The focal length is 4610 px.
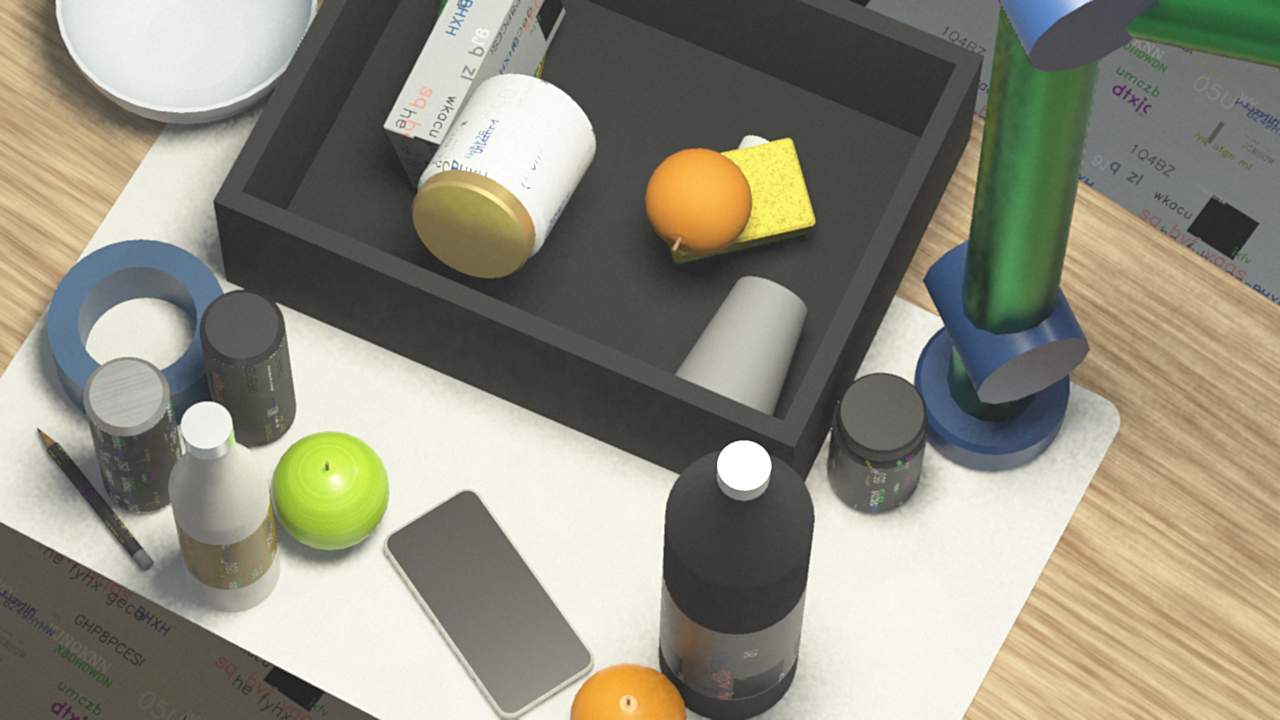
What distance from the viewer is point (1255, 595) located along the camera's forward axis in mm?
2931

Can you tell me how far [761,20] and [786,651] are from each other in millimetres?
444

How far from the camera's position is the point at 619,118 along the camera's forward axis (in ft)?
10.03

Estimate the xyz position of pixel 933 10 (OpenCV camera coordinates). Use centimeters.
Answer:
(25.4, -30.2, 398.6)

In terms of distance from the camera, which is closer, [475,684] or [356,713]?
[475,684]

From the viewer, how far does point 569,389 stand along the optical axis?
9.559ft

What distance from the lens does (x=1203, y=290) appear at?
301.7 cm

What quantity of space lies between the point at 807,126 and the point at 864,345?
0.18 meters

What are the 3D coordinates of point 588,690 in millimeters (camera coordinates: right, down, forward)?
(-32, 203, 2837)

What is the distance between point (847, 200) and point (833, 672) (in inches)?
12.97

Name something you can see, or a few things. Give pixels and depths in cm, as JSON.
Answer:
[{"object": "jar", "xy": [877, 442], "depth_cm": 286.2}]

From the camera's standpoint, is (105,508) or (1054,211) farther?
(105,508)

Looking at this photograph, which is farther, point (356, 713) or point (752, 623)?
point (356, 713)

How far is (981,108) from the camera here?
394.8 cm

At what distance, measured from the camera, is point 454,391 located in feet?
9.78

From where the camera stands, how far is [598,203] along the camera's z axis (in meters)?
3.03

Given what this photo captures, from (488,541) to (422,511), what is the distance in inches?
1.95

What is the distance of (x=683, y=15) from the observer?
3052 millimetres
